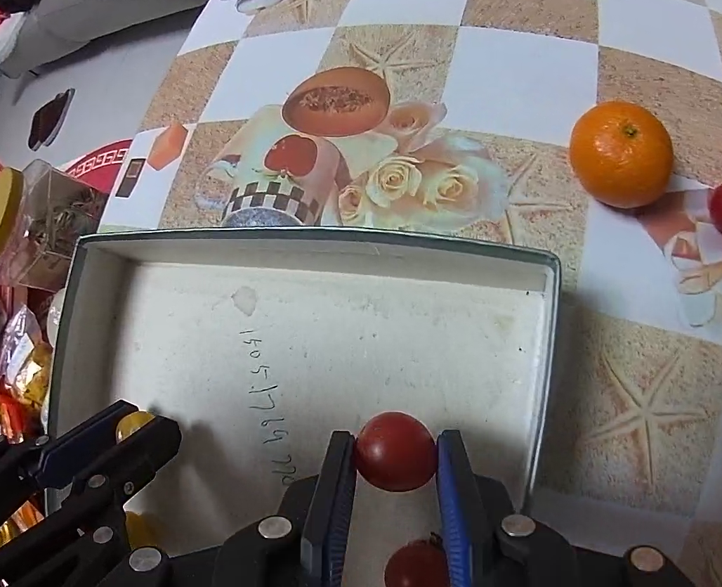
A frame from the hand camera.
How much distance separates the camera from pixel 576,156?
The camera is 0.128 metres from pixel 576,156.
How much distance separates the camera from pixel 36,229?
The camera is 0.364 metres from pixel 36,229.
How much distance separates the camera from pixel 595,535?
The camera is 0.115 metres from pixel 595,535.
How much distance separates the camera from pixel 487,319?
The camera is 0.143 metres from pixel 487,319.
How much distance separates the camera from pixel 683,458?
The camera is 0.110 metres from pixel 683,458.
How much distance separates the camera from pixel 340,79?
The camera is 0.190 metres from pixel 340,79.
